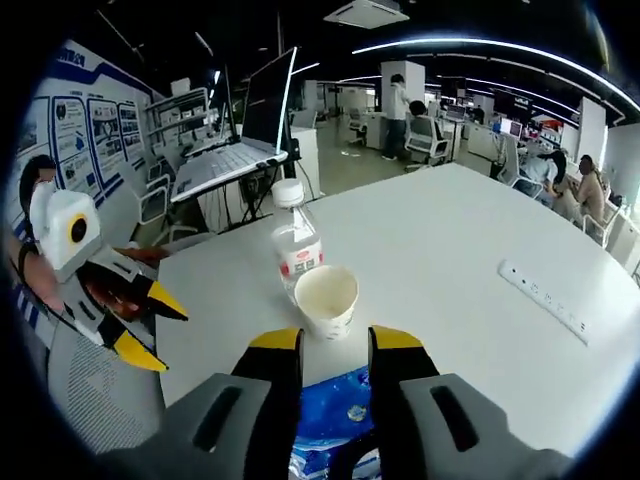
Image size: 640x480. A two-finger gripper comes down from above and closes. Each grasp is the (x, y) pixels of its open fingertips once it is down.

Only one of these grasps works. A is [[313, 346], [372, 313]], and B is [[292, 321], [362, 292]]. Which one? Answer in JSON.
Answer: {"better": "B", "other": "slips"}

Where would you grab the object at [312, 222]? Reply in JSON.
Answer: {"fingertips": [[258, 215], [323, 206]]}

